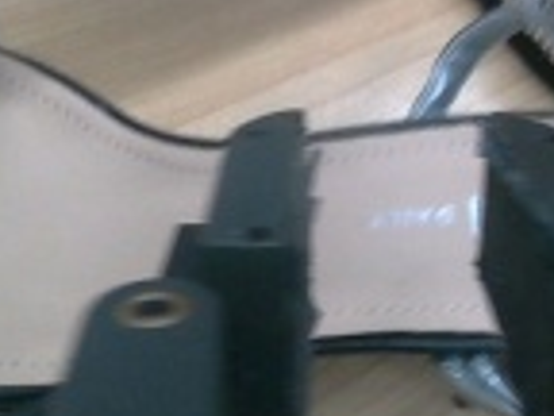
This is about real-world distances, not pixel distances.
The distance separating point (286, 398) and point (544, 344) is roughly 2.6 cm.
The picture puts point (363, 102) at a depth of 22.5 cm.
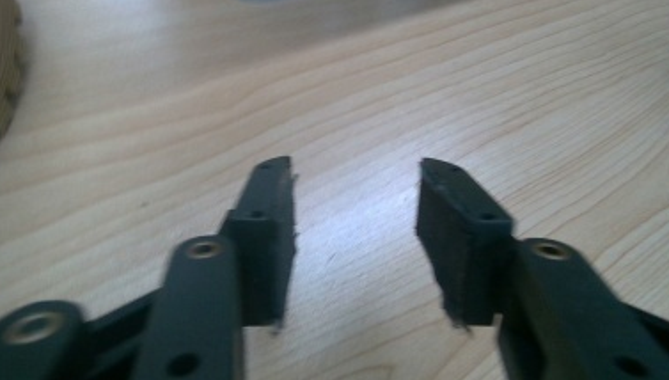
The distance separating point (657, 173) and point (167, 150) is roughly 23.1 cm.
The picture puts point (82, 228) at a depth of 13.2 cm.
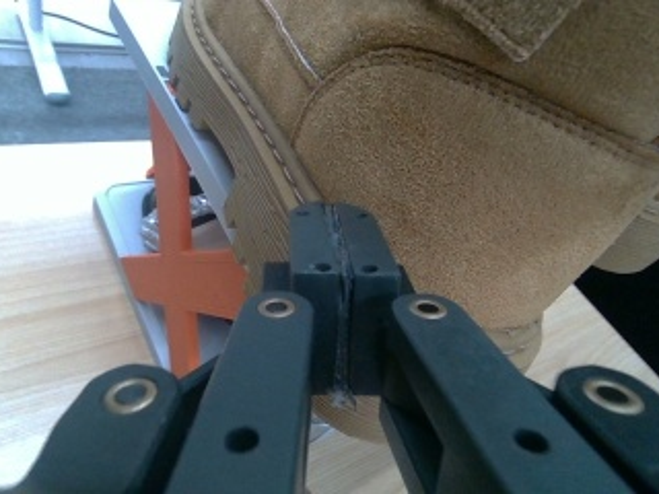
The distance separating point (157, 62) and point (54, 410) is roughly 20.6 cm.
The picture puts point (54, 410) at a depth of 25.1 cm.
